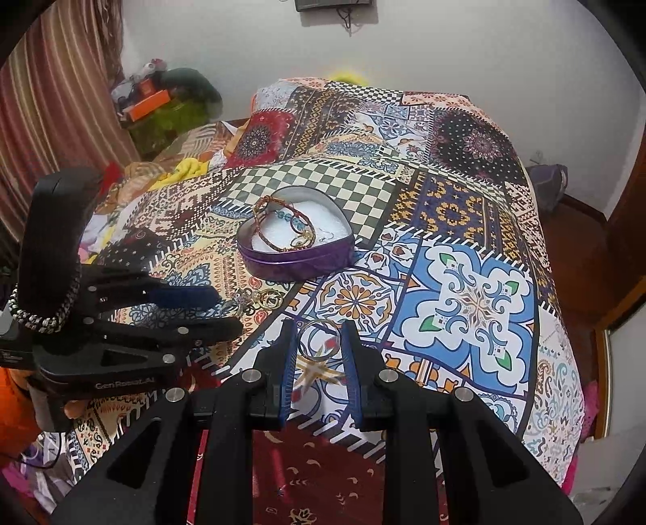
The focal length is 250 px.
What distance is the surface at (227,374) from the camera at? 15.1 centimeters
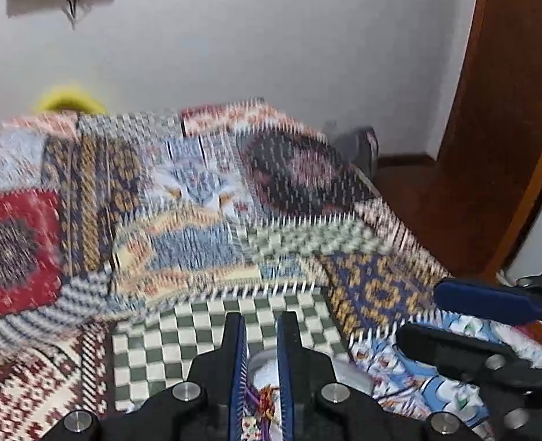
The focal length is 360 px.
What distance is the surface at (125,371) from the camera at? 25.0 centimeters
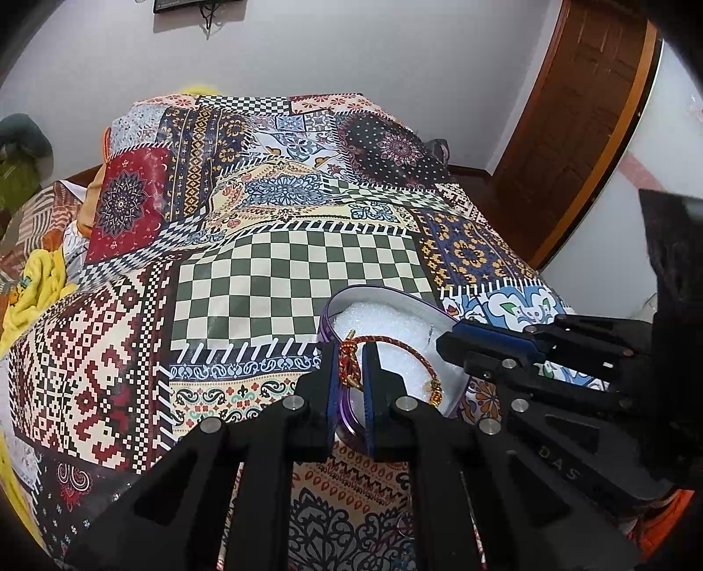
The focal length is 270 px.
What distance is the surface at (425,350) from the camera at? 16.4 centimeters
